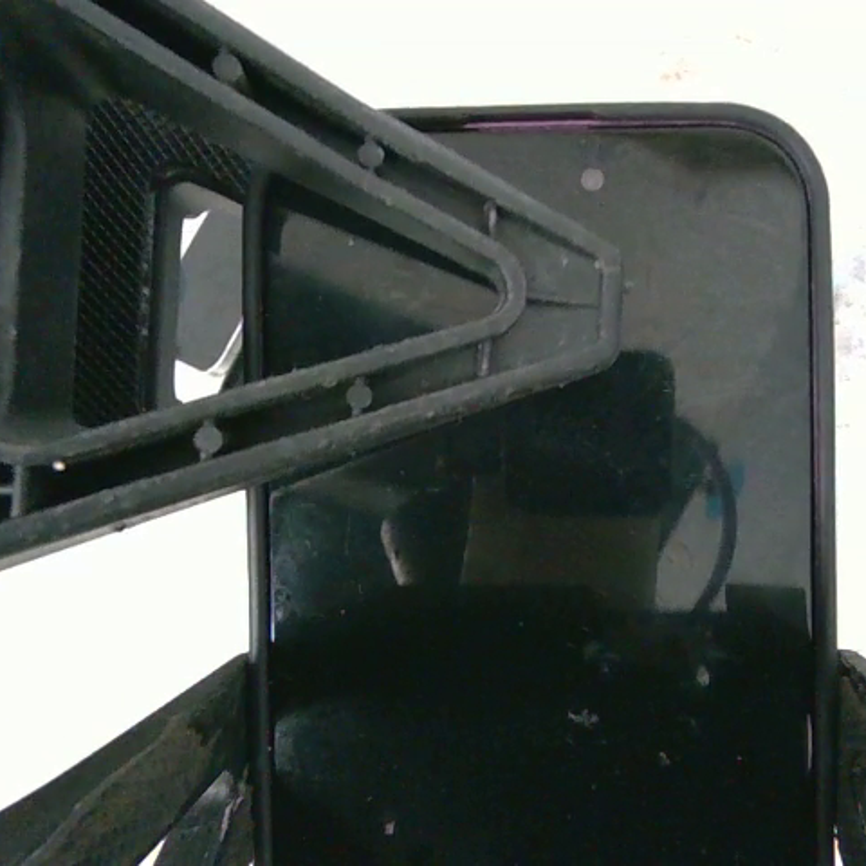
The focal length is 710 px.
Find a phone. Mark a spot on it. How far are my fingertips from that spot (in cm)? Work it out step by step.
Where the fingertips would meet: pixel (547, 692), depth ~ 9.5 cm
Phone: pixel (551, 650), depth ~ 8.9 cm
Forward = object depth - fingertip depth = 8.9 - 9.5 = -0.6 cm
Right of the fingertips ~ 0.0 cm
Down from the fingertips ~ -0.7 cm
Straight-line distance = sqrt(forward**2 + right**2 + down**2) = sqrt((-0.6)**2 + 0.0**2 + (-0.7)**2) = 0.9 cm
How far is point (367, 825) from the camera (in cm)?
8.9
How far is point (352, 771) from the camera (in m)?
0.089
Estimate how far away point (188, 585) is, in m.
0.320
